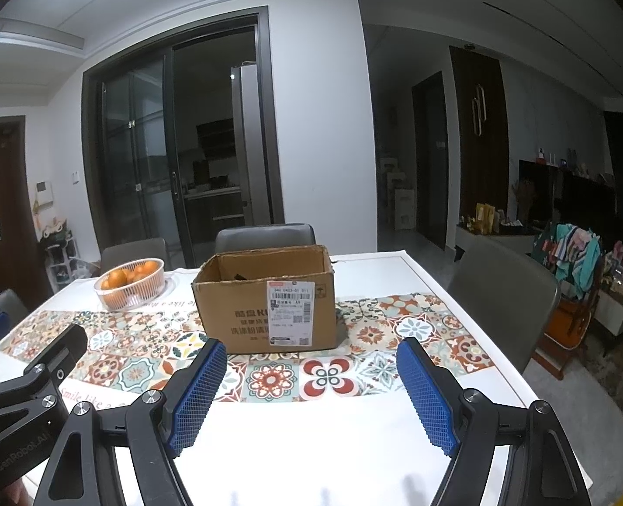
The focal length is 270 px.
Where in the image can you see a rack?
(578, 256)

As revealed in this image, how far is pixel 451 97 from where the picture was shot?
7.070ft

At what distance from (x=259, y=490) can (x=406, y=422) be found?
0.207 m

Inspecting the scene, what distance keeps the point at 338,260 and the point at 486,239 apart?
45.7 centimetres

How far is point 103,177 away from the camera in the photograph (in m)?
1.611

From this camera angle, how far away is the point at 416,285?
25.75 inches

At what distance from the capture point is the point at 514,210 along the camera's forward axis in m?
2.306

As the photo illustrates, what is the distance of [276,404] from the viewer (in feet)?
1.125

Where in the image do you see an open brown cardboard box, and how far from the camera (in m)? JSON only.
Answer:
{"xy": [265, 301], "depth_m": 0.416}

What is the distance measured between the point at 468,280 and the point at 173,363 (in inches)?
27.79

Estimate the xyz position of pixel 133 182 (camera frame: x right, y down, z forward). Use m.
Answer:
(-1.327, -0.547, 1.657)

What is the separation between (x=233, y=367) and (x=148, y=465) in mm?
416

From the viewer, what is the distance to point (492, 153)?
2.183 metres

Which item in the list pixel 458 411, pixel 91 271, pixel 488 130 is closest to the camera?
pixel 458 411

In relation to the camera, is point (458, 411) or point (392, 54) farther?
point (392, 54)

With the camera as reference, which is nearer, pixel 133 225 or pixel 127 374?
pixel 127 374

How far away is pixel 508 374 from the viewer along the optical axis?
0.320 metres

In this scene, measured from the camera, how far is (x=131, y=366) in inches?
16.27

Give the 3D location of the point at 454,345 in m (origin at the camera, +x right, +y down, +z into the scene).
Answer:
(0.262, 0.166, 0.423)
